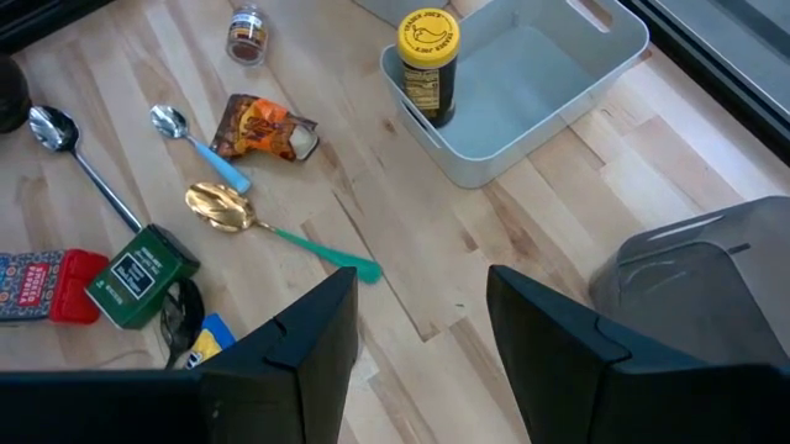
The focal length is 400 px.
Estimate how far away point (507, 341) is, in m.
0.092
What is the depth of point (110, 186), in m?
0.429
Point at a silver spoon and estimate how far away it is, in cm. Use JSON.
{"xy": [56, 131], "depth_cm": 43.6}
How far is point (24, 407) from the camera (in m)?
0.034
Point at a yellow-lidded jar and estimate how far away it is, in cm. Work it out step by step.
Pixel: (428, 31)
Opposite edges: (404, 67), (456, 67)
Apparent size = 456 - 404 = 52 px
Real size ≈ 4.2 cm
Depth = focal length × real size / apparent size = 400 × 4.2 / 52 = 32.3 cm
